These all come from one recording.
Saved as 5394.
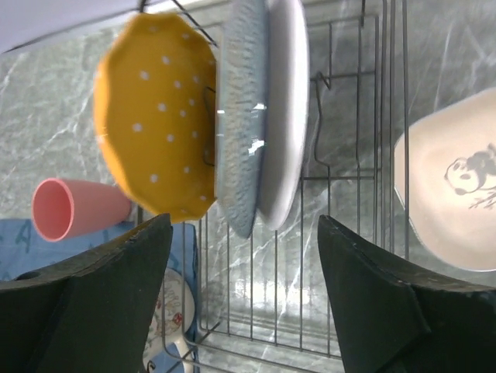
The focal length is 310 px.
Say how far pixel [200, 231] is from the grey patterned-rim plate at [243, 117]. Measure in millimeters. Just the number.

262

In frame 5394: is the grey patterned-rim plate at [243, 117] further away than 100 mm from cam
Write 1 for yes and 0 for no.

1

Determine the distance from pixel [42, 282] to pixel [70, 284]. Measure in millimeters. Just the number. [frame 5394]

6

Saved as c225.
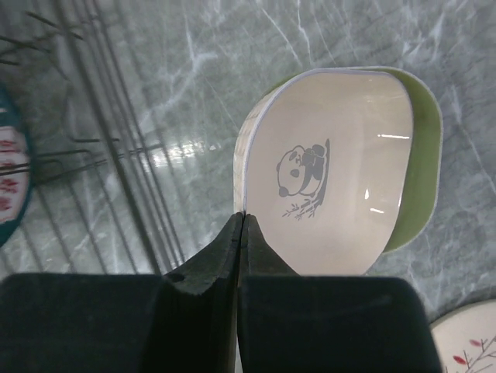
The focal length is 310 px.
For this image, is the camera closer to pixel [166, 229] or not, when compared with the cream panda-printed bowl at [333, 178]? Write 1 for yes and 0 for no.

0

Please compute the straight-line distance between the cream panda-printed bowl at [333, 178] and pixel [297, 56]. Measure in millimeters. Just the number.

116

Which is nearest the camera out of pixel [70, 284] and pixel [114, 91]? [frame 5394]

pixel [70, 284]

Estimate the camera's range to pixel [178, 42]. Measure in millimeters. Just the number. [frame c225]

259

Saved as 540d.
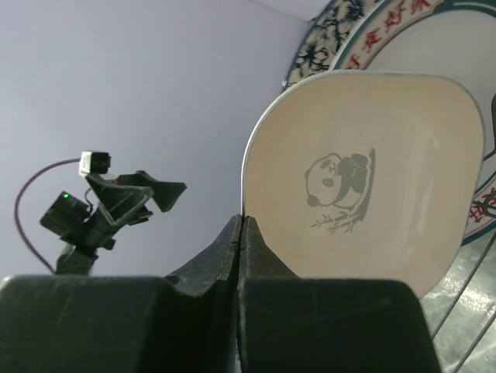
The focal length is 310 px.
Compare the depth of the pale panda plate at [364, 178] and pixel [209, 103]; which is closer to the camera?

pale panda plate at [364, 178]

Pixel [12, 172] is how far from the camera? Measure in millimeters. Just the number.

785

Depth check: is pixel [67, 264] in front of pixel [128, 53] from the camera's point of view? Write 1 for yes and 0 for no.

1

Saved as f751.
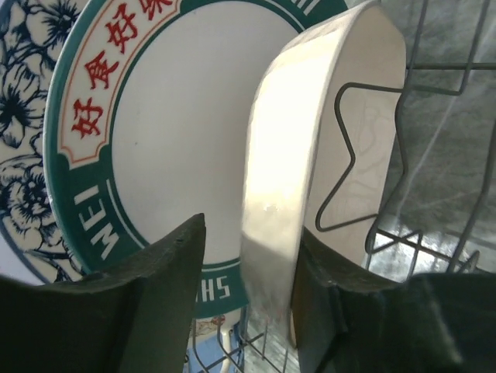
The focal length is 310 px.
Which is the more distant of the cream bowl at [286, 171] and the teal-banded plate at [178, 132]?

teal-banded plate

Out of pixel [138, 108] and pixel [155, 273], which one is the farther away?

pixel [138, 108]

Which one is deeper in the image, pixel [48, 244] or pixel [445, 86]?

pixel [445, 86]

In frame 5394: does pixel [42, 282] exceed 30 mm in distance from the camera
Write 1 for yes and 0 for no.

1

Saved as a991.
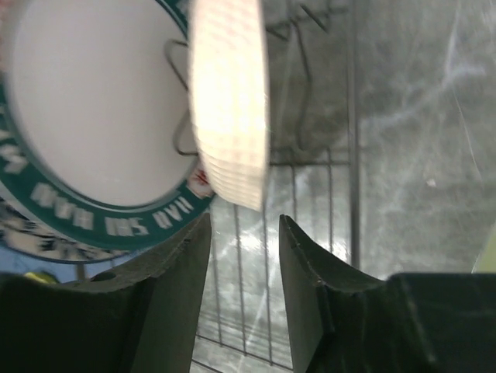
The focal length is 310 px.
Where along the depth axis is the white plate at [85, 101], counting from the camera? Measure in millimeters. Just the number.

177

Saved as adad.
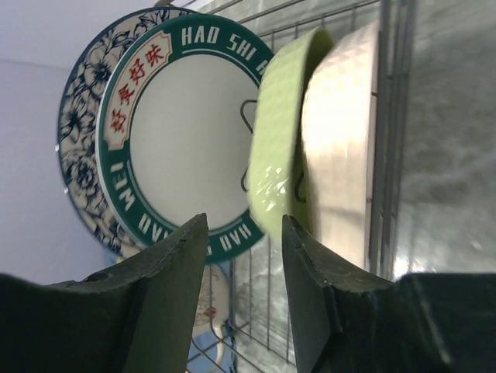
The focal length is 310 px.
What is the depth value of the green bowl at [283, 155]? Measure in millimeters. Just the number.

152

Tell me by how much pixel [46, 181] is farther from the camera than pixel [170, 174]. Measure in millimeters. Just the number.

536

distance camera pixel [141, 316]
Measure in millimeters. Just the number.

66

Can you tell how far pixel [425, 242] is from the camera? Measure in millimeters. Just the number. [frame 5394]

280

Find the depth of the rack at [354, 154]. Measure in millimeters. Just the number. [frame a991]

244

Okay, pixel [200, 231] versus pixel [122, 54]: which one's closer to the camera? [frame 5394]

pixel [122, 54]

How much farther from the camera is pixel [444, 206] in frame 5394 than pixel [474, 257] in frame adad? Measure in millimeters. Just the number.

79

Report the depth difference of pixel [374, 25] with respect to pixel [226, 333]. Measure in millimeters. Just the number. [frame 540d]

99

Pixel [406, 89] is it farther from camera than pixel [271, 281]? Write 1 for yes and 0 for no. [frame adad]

0

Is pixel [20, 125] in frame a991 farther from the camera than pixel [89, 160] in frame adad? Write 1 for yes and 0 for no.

0

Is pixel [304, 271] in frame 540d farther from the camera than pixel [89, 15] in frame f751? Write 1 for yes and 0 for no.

1

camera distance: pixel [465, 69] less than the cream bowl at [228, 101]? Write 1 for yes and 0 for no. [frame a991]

0

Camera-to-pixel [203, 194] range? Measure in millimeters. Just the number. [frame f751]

168

